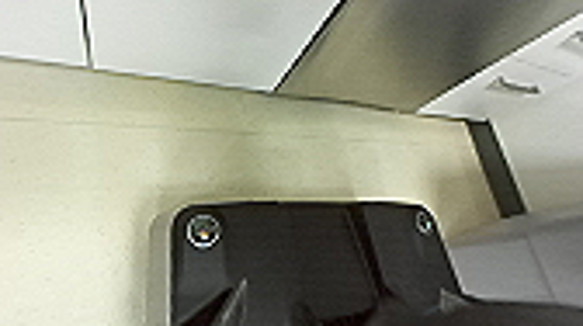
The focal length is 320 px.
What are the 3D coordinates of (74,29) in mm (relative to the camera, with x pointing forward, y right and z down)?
(642, -443, -273)

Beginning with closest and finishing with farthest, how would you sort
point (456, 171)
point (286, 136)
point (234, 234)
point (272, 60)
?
point (234, 234) < point (272, 60) < point (286, 136) < point (456, 171)

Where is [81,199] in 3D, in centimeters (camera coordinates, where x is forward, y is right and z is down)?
(72.6, -48.4, 8.5)

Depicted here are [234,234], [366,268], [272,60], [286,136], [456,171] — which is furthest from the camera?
[456,171]

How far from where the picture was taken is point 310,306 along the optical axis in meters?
0.59

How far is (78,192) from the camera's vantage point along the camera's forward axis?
0.73 metres

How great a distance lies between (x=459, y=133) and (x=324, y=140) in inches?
32.22

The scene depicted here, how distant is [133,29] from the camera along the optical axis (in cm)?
66.5

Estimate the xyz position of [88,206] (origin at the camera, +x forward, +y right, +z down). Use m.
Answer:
(0.727, -0.469, 0.101)

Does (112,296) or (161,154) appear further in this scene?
(161,154)

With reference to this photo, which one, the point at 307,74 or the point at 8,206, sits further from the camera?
the point at 307,74

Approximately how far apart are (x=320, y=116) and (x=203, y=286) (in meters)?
0.79

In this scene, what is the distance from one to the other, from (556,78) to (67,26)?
5.028ft

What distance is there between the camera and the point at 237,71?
33.08 inches

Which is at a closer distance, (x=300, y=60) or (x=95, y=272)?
(x=95, y=272)

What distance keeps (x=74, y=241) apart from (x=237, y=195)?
391mm

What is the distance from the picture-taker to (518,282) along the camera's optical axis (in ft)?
2.99

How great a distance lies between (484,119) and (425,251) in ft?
3.34

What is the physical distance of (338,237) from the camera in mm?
699

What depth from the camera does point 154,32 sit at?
68.1 cm

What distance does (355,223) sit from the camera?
72.7 cm

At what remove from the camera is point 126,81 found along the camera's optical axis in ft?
2.83

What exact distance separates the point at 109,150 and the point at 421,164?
1.13 m
